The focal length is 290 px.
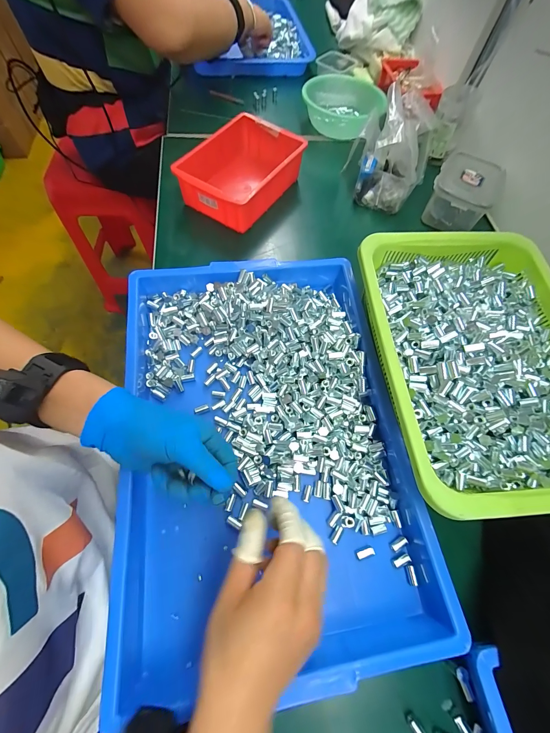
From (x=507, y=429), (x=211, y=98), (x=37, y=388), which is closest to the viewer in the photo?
(x=37, y=388)

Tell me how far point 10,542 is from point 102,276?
1.205 meters

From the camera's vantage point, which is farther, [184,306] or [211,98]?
[211,98]

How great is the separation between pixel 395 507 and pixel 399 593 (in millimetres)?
77

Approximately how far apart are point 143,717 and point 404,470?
0.288 m

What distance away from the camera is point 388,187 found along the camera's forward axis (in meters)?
0.476

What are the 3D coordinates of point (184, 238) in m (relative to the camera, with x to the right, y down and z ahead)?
(-0.145, -0.207, 0.463)

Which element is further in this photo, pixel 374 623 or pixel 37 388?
pixel 374 623

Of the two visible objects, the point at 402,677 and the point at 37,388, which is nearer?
the point at 37,388

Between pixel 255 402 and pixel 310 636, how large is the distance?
21.2 cm

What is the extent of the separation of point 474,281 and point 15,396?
469 mm

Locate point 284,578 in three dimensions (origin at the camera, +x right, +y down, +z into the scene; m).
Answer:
(0.006, 0.135, 0.183)

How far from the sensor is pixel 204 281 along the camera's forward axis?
382 mm

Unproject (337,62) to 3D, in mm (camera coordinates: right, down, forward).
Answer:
(152, -740, 700)

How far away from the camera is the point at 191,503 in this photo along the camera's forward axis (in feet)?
0.983

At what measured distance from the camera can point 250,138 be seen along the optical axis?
0.510m

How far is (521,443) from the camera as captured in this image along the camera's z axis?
0.934 feet

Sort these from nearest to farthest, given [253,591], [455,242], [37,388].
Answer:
[253,591]
[37,388]
[455,242]

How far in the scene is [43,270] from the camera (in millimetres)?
1434

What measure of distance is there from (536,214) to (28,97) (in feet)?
4.094

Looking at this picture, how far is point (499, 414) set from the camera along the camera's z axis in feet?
0.902

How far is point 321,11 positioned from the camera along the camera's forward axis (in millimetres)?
957

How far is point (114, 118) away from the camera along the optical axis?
0.690 metres
